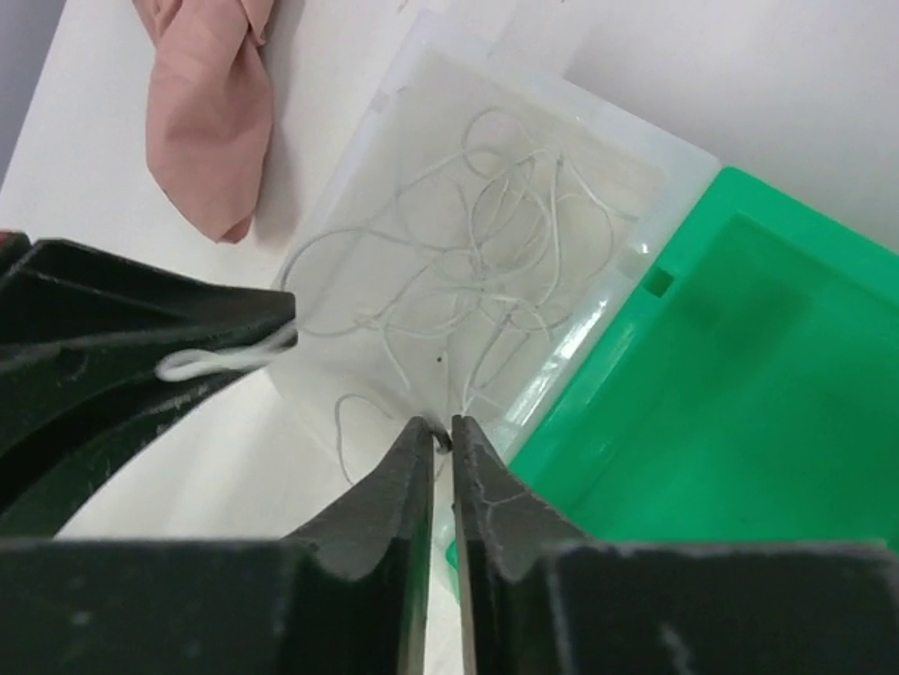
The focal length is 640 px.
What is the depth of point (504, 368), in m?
0.281
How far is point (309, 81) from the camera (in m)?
0.356
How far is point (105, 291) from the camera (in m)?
0.196
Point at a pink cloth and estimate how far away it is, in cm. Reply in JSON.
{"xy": [209, 96], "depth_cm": 34.0}
